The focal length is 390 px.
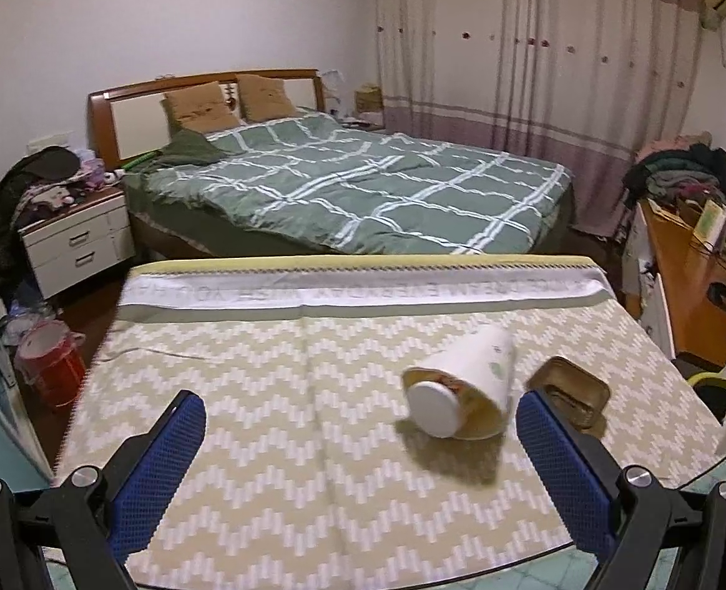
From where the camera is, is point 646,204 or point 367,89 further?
point 367,89

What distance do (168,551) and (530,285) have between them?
49.2 centimetres

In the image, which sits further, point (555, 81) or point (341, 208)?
point (555, 81)

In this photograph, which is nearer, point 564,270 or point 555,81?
point 564,270

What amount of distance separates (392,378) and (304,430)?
0.096 meters

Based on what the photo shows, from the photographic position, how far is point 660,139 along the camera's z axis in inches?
85.36

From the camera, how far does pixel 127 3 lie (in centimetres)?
145.5

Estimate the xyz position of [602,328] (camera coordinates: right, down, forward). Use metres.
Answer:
(0.302, 0.042, 0.415)

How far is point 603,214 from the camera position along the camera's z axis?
2586 mm

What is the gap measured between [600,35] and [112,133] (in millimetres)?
3457

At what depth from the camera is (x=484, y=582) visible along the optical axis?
180 mm

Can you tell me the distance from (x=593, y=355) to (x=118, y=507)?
1.445ft

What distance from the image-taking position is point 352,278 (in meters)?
0.457

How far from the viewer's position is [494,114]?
2.835m

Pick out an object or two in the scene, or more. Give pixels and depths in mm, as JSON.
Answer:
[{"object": "white paper cup", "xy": [462, 388], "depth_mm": 262}, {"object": "green checked quilt", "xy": [359, 190], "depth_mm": 1349}, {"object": "small brown rectangular tray", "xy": [575, 393], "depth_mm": 314}, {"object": "beige zigzag cloth", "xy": [259, 441], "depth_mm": 271}]

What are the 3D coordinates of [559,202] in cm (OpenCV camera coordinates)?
(92.6, -43.2, 160.7)

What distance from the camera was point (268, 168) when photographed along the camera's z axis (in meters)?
1.590

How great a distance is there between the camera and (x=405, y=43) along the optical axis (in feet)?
9.721
